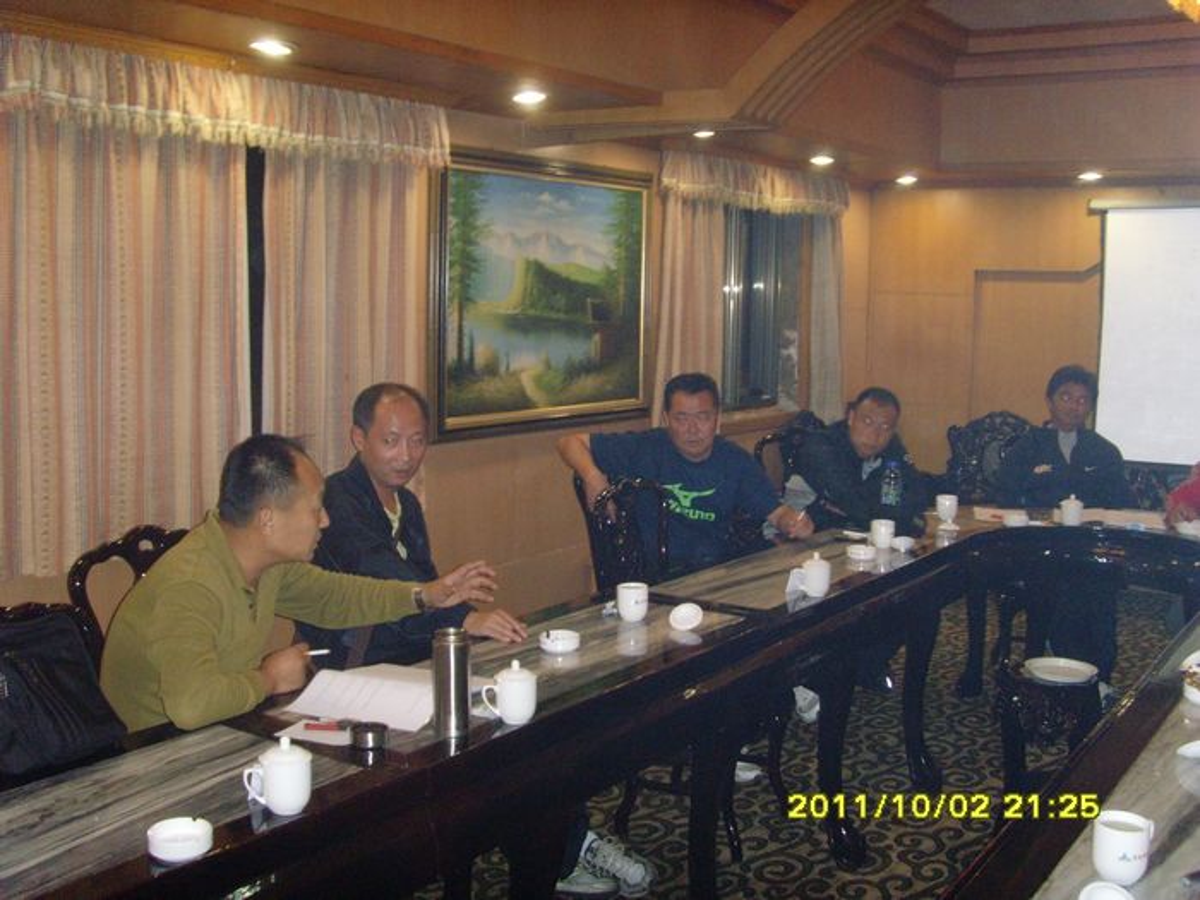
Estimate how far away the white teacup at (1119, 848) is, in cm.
179.9
